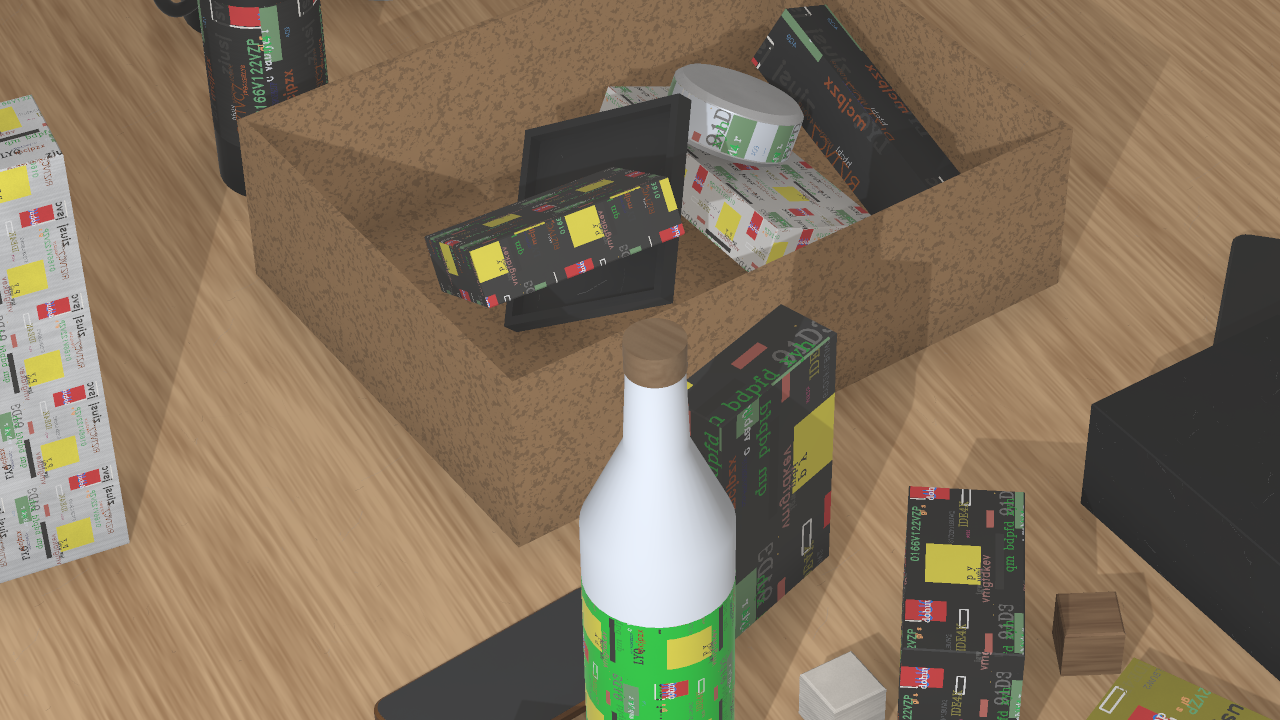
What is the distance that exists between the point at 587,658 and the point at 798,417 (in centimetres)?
18.7

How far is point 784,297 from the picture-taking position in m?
1.763

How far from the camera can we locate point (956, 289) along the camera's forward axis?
6.091ft

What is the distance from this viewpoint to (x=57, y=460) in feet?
5.551

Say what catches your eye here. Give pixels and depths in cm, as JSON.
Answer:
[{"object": "box", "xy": [963, 605], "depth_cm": 159.6}]

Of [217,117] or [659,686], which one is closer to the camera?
[659,686]

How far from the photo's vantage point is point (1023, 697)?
1654 millimetres

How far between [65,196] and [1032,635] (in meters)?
0.570

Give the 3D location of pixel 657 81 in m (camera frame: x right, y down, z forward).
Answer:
(0.012, -0.185, 2.045)

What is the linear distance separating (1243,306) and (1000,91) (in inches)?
7.80

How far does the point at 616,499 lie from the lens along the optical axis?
4.798ft

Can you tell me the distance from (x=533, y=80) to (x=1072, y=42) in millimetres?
389

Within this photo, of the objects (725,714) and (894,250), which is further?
(894,250)

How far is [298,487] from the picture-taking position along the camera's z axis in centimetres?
178.6

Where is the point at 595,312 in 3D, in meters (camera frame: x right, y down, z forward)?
(-0.026, -0.028, 1.833)

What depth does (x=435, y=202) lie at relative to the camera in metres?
1.980

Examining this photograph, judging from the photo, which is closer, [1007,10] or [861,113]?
[861,113]

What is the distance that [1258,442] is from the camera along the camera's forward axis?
1689 mm
